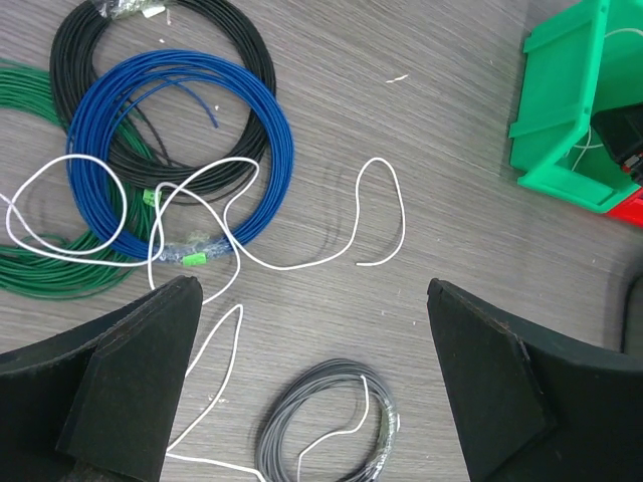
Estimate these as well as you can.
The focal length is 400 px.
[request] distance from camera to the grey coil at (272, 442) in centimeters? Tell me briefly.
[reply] Somewhere near 29.0 cm.
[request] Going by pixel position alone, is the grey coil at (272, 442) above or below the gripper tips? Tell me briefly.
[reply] In the camera image, the grey coil at (272, 442) is below the gripper tips.
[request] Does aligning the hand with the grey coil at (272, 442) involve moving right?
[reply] No
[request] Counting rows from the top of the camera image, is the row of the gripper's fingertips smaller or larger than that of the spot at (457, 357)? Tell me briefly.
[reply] The row number is smaller for the gripper's fingertips.
